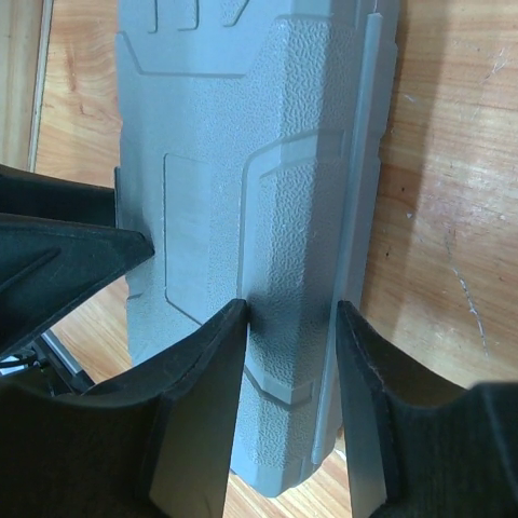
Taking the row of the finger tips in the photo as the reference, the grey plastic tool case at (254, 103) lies above it.
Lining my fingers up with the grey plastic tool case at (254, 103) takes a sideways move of 1cm left.
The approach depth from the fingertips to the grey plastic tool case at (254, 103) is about 4cm.
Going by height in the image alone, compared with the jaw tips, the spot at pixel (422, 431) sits lower.
